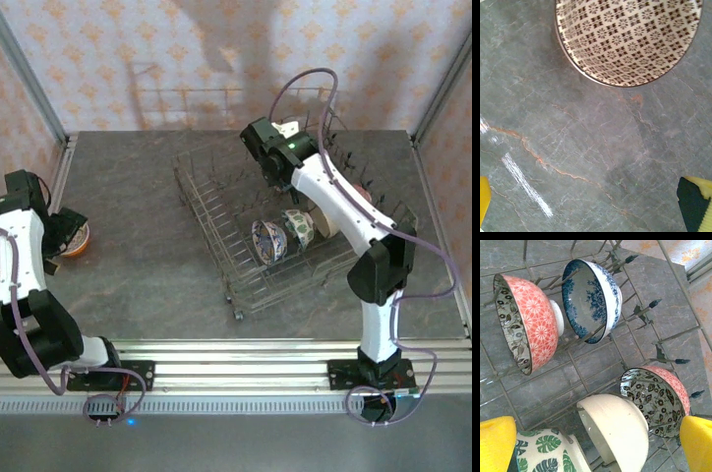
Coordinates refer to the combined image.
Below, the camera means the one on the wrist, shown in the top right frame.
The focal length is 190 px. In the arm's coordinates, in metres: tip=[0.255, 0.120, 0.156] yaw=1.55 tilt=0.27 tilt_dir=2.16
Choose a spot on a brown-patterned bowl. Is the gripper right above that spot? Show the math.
Brown-patterned bowl: at (629, 39)
Spot straight below the gripper: (557, 110)
Offset right in the picture ≈ 0.076 m
Offset up in the picture ≈ 0.079 m
Picture right, in the arm's axes = (cos(yaw), sin(yaw)) = (cos(1.55), sin(1.55)) = (0.021, 1.000)
Picture up, in the arm's axes = (-sin(yaw), cos(yaw)) = (-1.000, 0.021)
Move = offset right × picture right + offset up × picture up = 0.076 × (0.021, 1.000) + 0.079 × (-1.000, 0.021) = (-0.077, 0.078) m
New position = tip + move = (0.255, 0.120) + (-0.077, 0.078) = (0.178, 0.198) m
Distance to move = √((-0.077)² + 0.078²) = 0.110 m
Lined up (within 0.02 m)? 0.110 ≥ 0.02, so no
